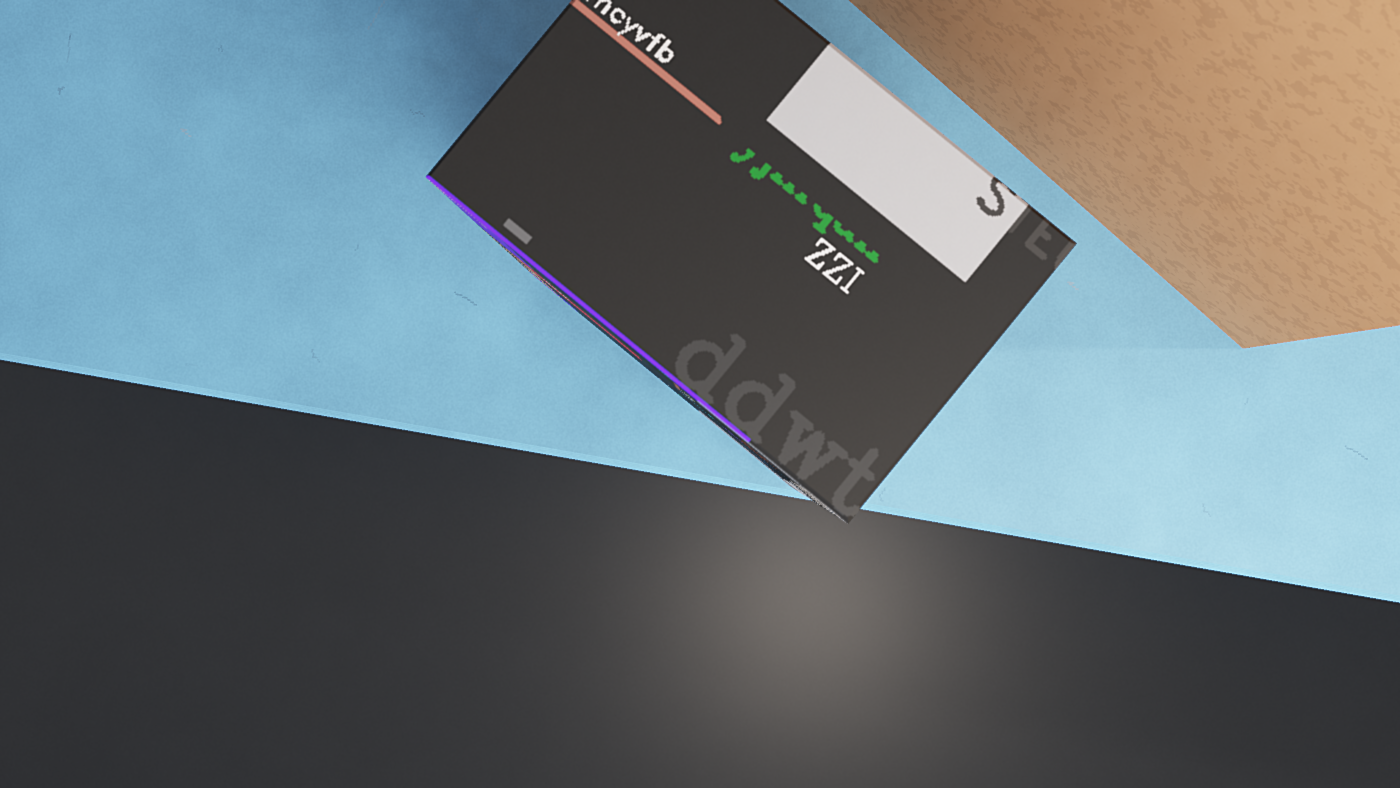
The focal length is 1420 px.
> Pick the nearer of the spot at (583,585) and the box at (754,227).
the box at (754,227)
> whats closer to the camera the spot at (271,566) or the spot at (362,102)
the spot at (362,102)
> Estimate how far from the lens the spot at (1242,270) is.
approx. 353 mm
> the depth at the spot at (1009,12)?
approx. 327 mm
> How far is the spot at (956,18) from where the picture was taken?
approx. 355 mm
> I'm checking: the spot at (456,365) further than 1000 mm from the camera? Return a boolean.
false
